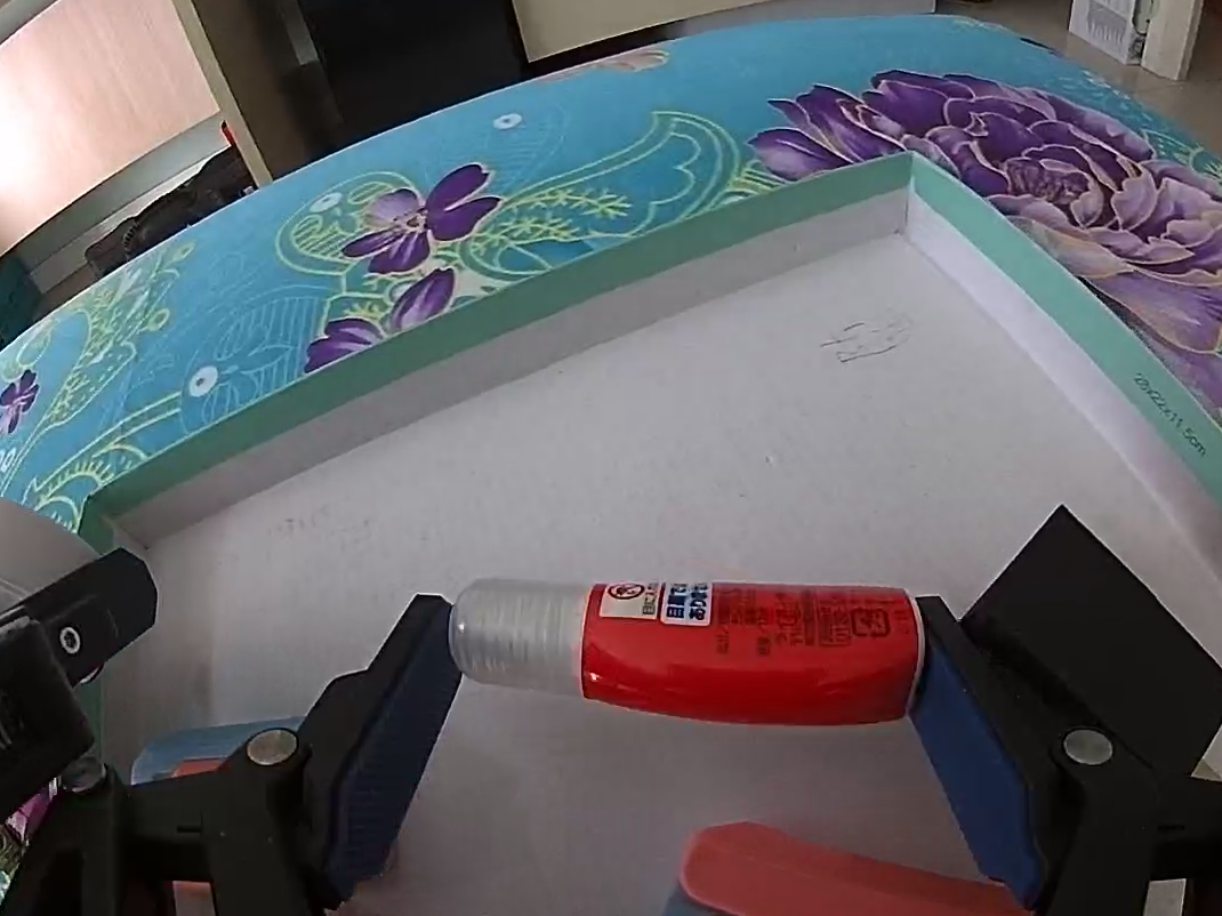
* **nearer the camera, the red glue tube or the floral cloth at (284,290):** the red glue tube
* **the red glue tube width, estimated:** 2.1 cm
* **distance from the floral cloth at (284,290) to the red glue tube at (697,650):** 23.2 cm
